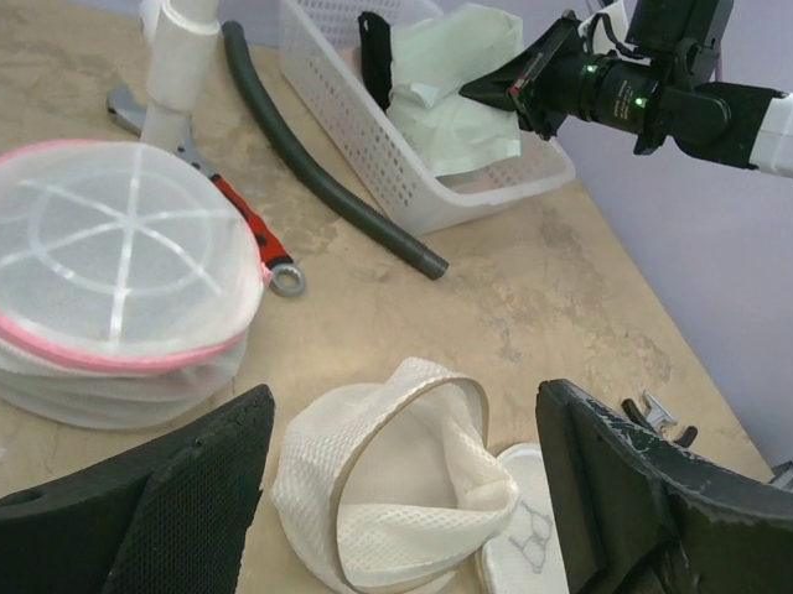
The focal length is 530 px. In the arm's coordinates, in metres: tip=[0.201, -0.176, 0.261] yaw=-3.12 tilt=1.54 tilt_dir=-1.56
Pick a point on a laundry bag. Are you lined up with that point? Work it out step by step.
Laundry bag: at (395, 491)
Spot straight below the gripper: (218, 583)
Error right in the image ≈ 0.113 m
Error up in the image ≈ 0.078 m
Image right, in the arm's axes = (cos(yaw), sin(yaw)) = (cos(-3.12), sin(-3.12)) = (-1.000, -0.022)
Image up, in the arm's axes = (-sin(yaw), cos(yaw)) = (0.022, -1.000)
Move = error right × image right + error up × image up = 0.113 × (-1.000, -0.022) + 0.078 × (0.022, -1.000) = (-0.111, -0.080) m
Goal = tip + move = (0.201, -0.176) + (-0.111, -0.080) = (0.090, -0.256) m
Distance to move = √((-0.111)² + (-0.080)²) = 0.137 m
Lined up (within 0.02 m)? 0.137 ≥ 0.02, so no
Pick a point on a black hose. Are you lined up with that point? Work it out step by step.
Black hose: at (336, 197)
Spot straight below the gripper: (218, 583)
Error right in the image ≈ 0.019 m
Error up in the image ≈ 0.351 m
Image right, in the arm's axes = (cos(yaw), sin(yaw)) = (cos(-3.12), sin(-3.12)) = (-1.000, -0.022)
Image up, in the arm's axes = (-sin(yaw), cos(yaw)) = (0.022, -1.000)
Move = error right × image right + error up × image up = 0.019 × (-1.000, -0.022) + 0.351 × (0.022, -1.000) = (-0.011, -0.351) m
Goal = tip + move = (0.201, -0.176) + (-0.011, -0.351) = (0.190, -0.527) m
Distance to move = √((-0.011)² + (-0.351)²) = 0.351 m
Lined up (within 0.02 m)? 0.351 ≥ 0.02, so no
